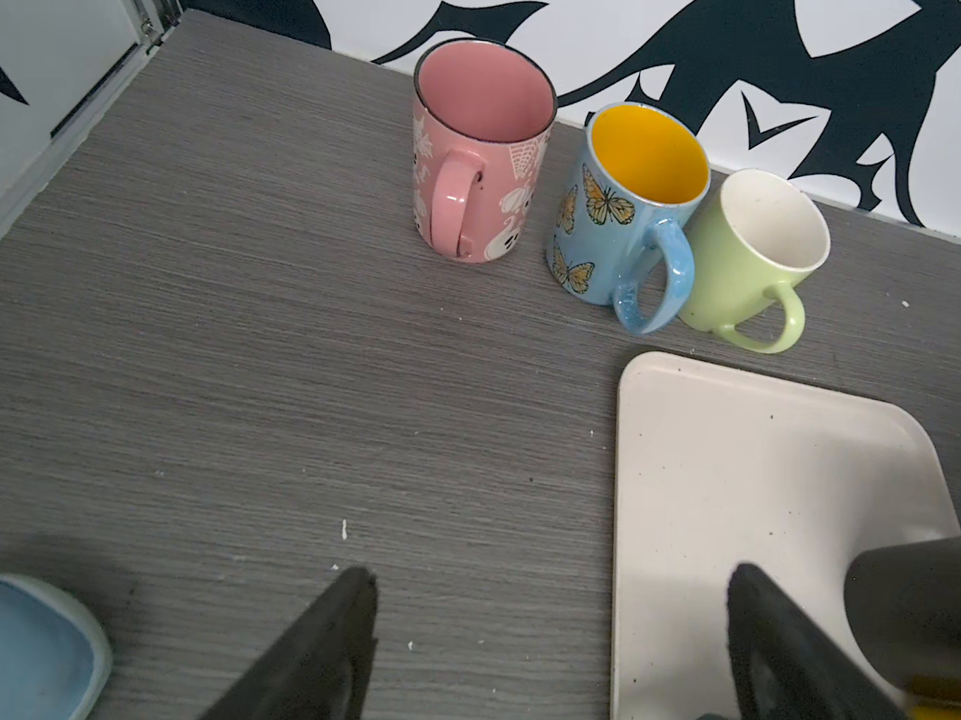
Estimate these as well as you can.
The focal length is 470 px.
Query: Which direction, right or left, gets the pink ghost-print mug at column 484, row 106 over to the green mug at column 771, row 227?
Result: right
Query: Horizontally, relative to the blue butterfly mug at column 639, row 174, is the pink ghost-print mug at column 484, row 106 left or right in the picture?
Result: left
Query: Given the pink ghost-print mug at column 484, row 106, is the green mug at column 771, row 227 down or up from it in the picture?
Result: down
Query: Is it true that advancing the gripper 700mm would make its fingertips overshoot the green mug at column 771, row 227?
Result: yes
